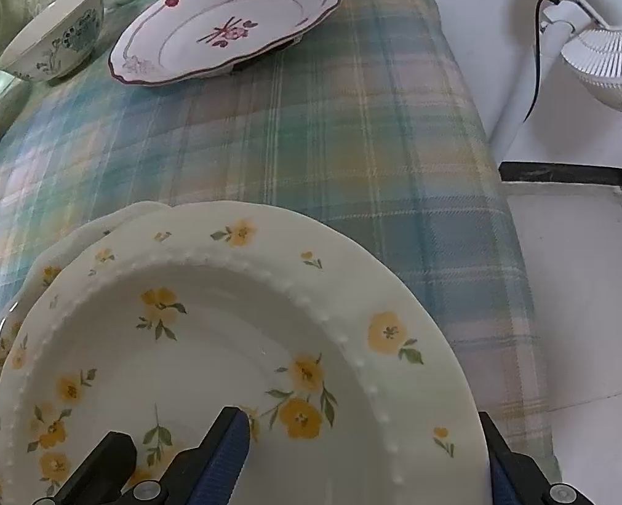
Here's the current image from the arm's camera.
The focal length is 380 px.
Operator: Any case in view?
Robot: No
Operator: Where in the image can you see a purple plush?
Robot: Not visible
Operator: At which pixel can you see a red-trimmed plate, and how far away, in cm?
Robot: 229,21, 26.5 centimetres
